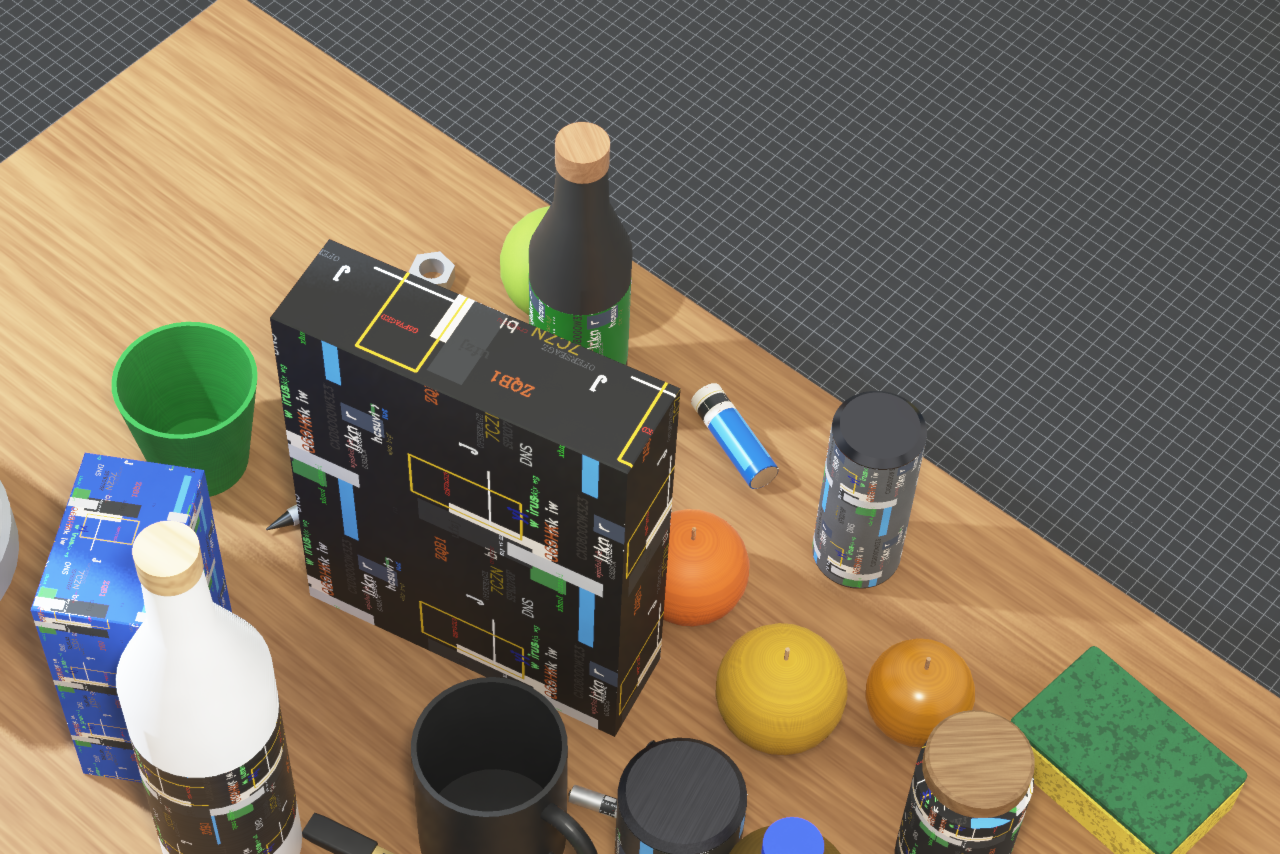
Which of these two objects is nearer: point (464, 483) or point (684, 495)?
point (464, 483)

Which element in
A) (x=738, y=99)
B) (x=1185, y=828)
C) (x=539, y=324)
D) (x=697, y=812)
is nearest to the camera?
(x=697, y=812)

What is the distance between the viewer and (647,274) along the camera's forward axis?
1.632 meters

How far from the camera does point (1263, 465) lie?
2392 mm

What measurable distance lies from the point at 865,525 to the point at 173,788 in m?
0.420

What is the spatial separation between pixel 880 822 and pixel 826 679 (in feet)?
0.293

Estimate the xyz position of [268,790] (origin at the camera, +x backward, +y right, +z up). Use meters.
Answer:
(-1.296, -0.190, -0.186)

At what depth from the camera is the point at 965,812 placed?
1.291 m

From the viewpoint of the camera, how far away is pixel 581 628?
53.51 inches

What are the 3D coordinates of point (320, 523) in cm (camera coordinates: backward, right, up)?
(-141.0, -17.8, -5.4)

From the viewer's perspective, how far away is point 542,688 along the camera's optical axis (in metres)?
1.435

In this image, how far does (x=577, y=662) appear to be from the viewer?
1391 millimetres

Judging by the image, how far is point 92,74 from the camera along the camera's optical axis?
2.630m

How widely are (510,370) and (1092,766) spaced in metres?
0.405

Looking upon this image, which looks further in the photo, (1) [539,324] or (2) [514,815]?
(1) [539,324]

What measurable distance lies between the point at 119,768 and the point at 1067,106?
1.536 metres

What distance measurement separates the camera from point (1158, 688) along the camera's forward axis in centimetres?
146.8

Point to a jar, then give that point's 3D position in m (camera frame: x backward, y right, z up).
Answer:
(968, 788), at (-1.289, 0.167, -0.184)

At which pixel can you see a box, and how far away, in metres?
(478, 482), 1.293 metres
